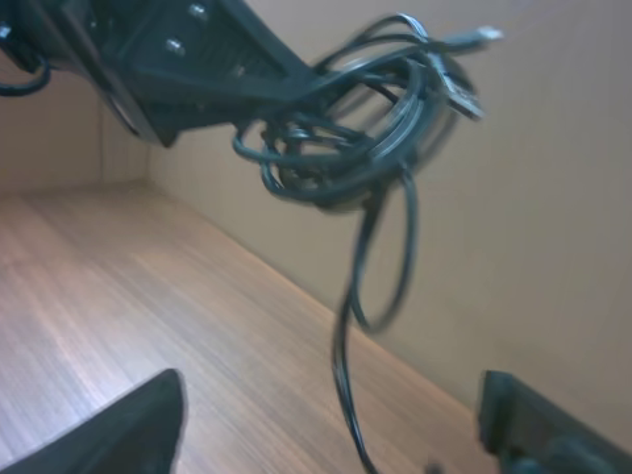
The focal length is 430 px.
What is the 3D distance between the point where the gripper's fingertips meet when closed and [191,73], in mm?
150

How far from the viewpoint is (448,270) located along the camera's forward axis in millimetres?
592

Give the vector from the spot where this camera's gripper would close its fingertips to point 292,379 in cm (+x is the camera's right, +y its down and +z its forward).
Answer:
(-3.6, 16.4, 50.2)

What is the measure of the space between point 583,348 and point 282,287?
19.12 inches

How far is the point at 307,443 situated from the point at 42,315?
417 mm

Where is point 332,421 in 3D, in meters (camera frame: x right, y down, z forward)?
(0.022, 0.237, 0.545)

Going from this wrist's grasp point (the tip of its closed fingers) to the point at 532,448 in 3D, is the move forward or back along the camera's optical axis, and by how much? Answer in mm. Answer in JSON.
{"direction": "back", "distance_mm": 22}

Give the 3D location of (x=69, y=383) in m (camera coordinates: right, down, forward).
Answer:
(-0.299, 0.178, 0.533)

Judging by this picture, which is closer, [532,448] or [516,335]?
[532,448]

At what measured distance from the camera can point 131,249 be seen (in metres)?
0.812

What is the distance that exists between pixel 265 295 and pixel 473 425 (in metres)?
0.388

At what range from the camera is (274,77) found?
0.647 ft

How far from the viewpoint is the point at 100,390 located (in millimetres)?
532

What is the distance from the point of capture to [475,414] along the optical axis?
0.595 metres

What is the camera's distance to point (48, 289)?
0.674m

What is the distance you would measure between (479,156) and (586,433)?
50.8 cm

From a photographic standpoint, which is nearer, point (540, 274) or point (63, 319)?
point (540, 274)

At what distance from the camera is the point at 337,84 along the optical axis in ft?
0.628

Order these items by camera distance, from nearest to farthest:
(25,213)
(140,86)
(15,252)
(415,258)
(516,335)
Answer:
(140,86), (516,335), (415,258), (15,252), (25,213)

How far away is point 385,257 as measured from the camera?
2.172ft

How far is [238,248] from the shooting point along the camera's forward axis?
2.890 feet

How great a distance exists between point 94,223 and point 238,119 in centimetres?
77.4

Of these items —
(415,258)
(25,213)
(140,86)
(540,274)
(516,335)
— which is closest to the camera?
(140,86)

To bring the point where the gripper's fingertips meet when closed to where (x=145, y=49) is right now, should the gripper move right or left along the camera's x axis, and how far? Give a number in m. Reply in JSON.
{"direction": "left", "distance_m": 0.076}

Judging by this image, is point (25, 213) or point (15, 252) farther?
point (25, 213)

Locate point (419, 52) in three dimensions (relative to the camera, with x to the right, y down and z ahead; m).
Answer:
(0.041, -0.073, 0.165)

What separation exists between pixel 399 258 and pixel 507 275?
161 mm
